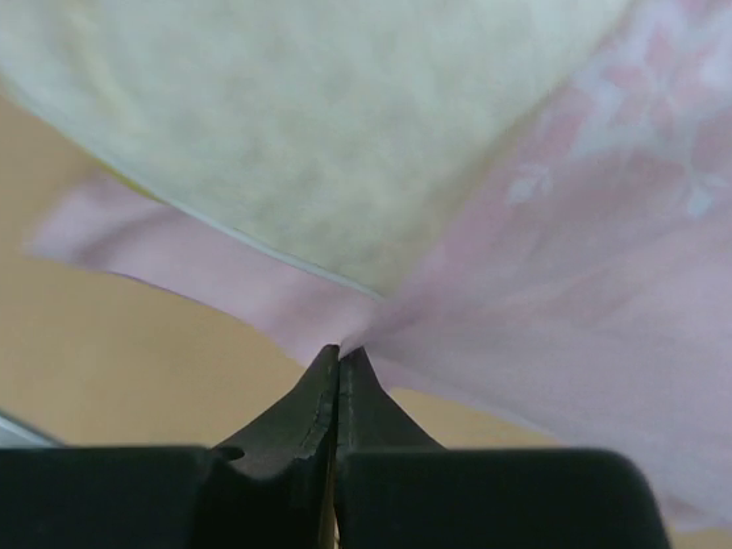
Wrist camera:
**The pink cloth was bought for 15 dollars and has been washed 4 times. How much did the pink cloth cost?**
15 dollars

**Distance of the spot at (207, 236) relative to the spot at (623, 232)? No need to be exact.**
0.17 m

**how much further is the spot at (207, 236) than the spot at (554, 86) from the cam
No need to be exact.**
0.07 m

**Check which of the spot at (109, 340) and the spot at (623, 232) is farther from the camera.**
the spot at (109, 340)

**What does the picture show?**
A dark gripper appears to pinch a pink floral cloth next to a pale yellow-green one on a tan surface.

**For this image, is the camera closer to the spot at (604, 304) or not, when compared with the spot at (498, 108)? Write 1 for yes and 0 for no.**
0

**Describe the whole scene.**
A dark gripper at the bottom of the view is closed at the edge of a thin pink cloth with a floral pattern. A pale yellow-green cloth lies beside it, and both rest on a tan surface. The picture is somewhat blurry.

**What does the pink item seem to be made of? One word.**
Fabric

